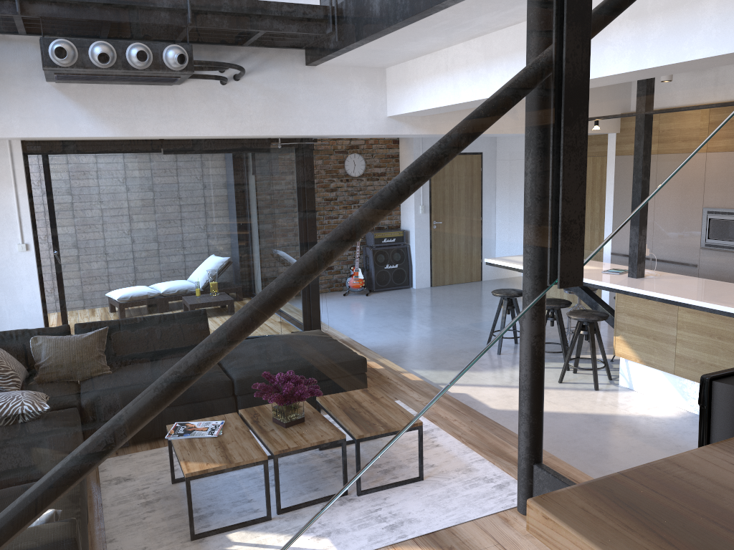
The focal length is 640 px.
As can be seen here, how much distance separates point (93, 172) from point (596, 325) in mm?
5652

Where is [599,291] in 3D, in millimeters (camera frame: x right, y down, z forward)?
(2908, 79, 7945)

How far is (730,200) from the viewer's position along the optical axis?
624 cm

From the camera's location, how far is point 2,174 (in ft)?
1.25

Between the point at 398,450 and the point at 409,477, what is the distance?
351 millimetres

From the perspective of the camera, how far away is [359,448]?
0.51 meters

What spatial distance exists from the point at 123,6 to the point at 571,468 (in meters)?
3.98

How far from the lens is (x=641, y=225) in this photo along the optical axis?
5.55 meters

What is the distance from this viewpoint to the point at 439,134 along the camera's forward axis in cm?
50

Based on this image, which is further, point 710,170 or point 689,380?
point 710,170

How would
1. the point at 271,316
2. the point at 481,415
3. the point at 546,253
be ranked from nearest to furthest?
the point at 271,316 → the point at 546,253 → the point at 481,415

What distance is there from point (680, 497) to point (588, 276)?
5.56 metres

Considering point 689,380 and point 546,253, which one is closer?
point 546,253

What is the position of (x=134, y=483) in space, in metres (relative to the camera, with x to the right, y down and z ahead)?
(-0.16, 0.14, 0.44)

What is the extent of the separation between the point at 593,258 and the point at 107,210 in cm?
815

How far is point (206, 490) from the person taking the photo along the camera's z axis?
1.53 ft

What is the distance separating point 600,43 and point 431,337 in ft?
0.97

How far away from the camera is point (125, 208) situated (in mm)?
412

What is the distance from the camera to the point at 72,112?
0.39 metres

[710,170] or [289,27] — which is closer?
[289,27]

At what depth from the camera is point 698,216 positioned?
658 cm

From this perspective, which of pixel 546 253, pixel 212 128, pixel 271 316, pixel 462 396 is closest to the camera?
pixel 212 128

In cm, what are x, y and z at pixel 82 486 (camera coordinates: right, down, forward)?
(-19, 14, 43)
